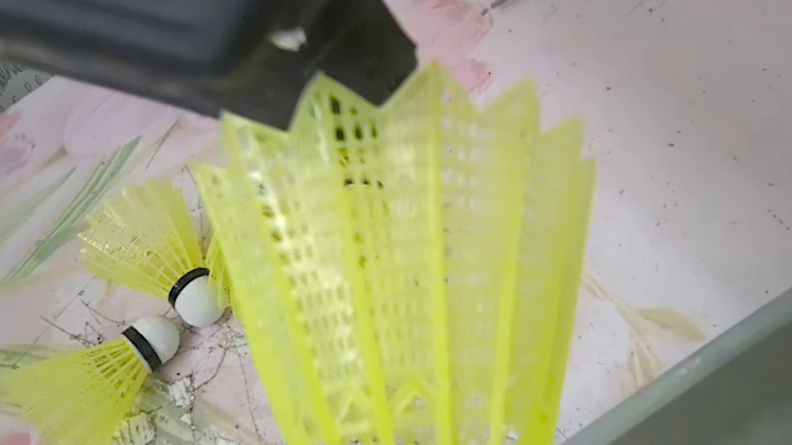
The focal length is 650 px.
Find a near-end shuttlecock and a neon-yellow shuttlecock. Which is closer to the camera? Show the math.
Near-end shuttlecock: at (144, 254), depth: about 35.1 cm
Neon-yellow shuttlecock: at (446, 406), depth: about 7.9 cm
Compare the depths: 7.9 < 35.1
Closer: neon-yellow shuttlecock
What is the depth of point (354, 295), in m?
0.082
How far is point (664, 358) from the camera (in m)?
0.273
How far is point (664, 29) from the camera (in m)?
0.367
